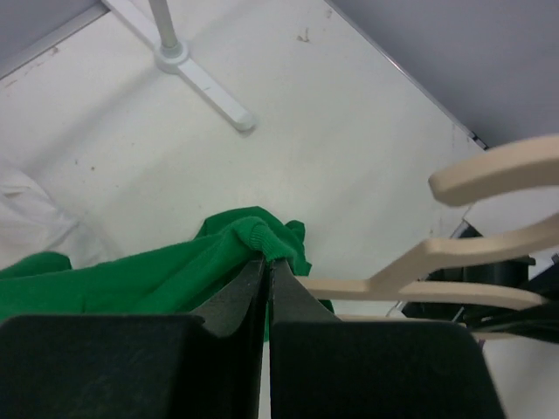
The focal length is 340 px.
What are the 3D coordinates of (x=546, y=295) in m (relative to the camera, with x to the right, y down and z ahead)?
(0.182, 0.058, 0.234)

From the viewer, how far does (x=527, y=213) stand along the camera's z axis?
2.040ft

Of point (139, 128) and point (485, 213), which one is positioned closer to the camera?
point (139, 128)

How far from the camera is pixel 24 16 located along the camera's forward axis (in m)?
0.533

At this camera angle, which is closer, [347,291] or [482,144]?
[347,291]

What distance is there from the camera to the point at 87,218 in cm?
51.0

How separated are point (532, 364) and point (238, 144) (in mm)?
615

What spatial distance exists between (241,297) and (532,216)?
70.8 cm

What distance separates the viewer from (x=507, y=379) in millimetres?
551

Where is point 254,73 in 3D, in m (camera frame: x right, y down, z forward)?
(-0.055, -0.248, 0.608)

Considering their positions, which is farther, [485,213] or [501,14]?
[485,213]

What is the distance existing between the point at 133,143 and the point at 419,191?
0.495 metres

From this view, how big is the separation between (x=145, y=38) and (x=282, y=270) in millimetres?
604

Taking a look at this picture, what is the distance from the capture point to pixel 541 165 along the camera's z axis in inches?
3.15

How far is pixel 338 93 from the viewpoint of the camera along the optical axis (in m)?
0.626

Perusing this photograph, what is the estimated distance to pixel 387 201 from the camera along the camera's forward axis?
0.592 meters

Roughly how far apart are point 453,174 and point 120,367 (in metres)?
0.086

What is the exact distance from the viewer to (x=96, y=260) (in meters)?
0.459

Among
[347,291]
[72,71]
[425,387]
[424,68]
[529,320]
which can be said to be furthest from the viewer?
[424,68]

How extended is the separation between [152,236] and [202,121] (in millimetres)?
208

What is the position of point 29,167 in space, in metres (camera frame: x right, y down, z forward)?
(-0.390, -0.069, 0.513)

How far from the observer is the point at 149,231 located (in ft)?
1.706

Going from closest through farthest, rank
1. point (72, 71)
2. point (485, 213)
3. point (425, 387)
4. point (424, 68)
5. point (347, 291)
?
1. point (425, 387)
2. point (347, 291)
3. point (72, 71)
4. point (485, 213)
5. point (424, 68)
